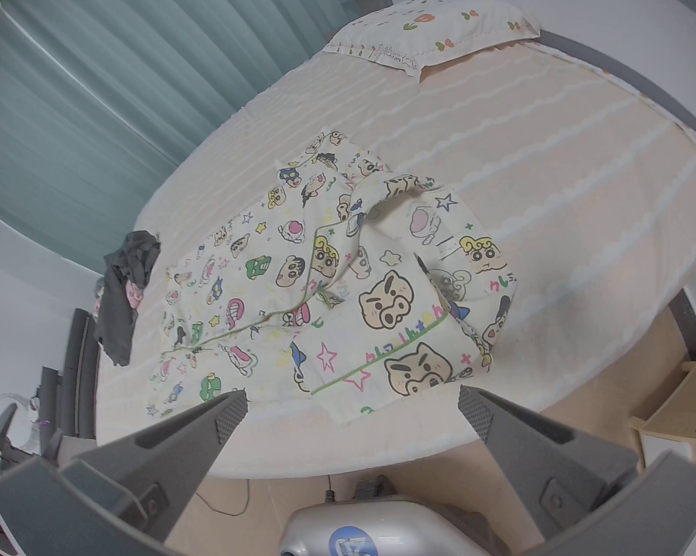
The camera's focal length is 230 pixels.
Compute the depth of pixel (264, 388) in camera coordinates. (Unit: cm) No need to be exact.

Close to 24 centimetres.

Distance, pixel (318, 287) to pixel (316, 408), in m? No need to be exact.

Around 0.13 metres, point to point.

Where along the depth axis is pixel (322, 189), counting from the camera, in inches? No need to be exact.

13 inches or so.

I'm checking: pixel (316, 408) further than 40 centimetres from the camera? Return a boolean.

false

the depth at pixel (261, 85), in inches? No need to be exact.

Estimated at 44 inches.

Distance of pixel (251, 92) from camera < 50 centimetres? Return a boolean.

false

